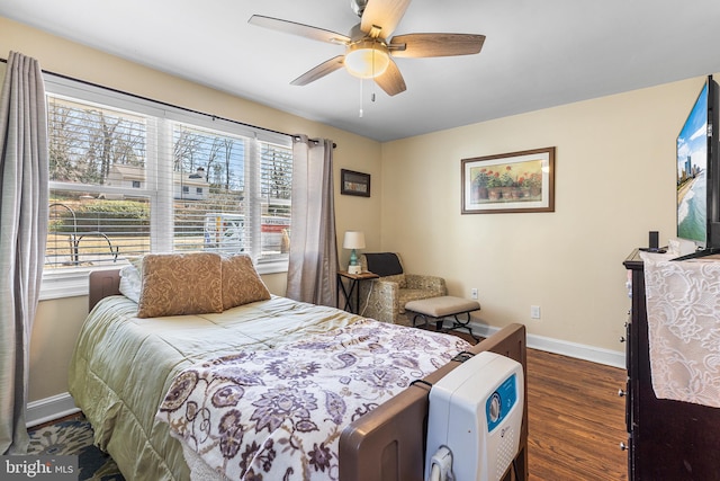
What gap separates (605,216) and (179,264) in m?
3.48

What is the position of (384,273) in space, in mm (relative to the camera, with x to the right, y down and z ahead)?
(295, 398, 4012)

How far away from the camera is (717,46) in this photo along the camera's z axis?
2107 mm

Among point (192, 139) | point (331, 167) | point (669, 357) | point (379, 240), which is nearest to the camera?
point (669, 357)

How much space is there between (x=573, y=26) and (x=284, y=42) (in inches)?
68.4

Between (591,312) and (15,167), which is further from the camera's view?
(591,312)

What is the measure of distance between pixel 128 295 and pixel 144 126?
1.27 meters

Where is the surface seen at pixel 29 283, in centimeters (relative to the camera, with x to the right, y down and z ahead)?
(-191, 25, 190)

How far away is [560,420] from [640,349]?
1257mm

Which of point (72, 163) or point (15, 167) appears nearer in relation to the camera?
point (15, 167)

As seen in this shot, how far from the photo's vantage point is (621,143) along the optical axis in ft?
9.33

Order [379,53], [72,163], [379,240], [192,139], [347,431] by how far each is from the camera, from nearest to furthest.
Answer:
[347,431], [379,53], [72,163], [192,139], [379,240]

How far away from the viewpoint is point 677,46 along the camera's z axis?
2.11 meters

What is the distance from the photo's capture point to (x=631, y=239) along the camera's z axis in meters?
2.80

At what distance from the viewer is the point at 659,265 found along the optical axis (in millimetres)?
1017

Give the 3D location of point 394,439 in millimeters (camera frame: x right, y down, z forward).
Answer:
(74, 430, 711)

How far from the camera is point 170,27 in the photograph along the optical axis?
6.50 ft

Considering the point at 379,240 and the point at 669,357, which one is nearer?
the point at 669,357

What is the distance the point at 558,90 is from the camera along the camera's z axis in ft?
9.18

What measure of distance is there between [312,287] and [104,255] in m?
1.74

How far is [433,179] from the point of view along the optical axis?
404 centimetres

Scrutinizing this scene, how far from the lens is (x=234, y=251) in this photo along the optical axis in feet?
10.0

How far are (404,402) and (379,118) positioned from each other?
3.25 meters
